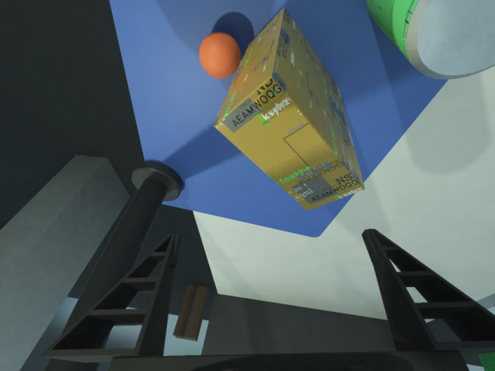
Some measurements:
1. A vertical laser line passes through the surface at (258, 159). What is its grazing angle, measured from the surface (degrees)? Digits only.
90
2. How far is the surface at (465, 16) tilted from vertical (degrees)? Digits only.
90
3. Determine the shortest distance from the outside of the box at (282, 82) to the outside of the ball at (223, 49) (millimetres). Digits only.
8
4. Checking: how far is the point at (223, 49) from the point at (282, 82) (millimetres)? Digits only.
132
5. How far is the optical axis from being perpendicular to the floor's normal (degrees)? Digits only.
42
